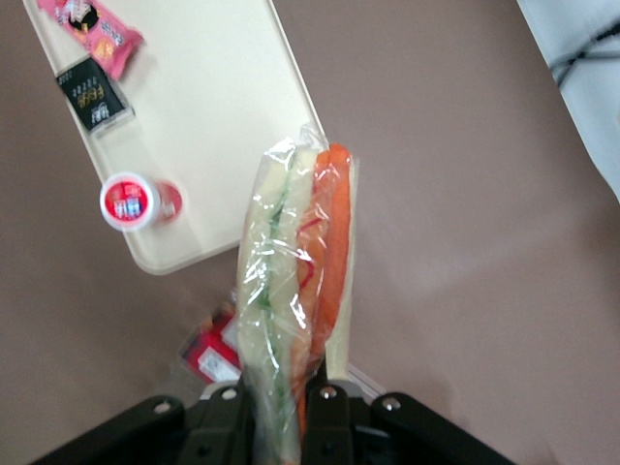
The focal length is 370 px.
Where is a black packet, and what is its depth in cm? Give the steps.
Location: (92, 94)
Edges: (73, 65), (108, 121)
Size in the image = √((108 − 73)² + (121 − 65)²) = 66 px
Real size ≈ 7.0 cm
Depth = focal length × real size / size in the image = 370 × 7.0 / 66 = 39.2 cm
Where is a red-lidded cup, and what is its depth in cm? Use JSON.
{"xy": [129, 201], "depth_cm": 36.7}
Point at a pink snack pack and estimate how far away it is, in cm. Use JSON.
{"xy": [88, 26], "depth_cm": 39.7}
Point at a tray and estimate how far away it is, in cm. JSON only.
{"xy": [218, 126], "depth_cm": 43.9}
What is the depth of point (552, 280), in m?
0.449
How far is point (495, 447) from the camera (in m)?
0.466
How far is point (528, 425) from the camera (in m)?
0.463
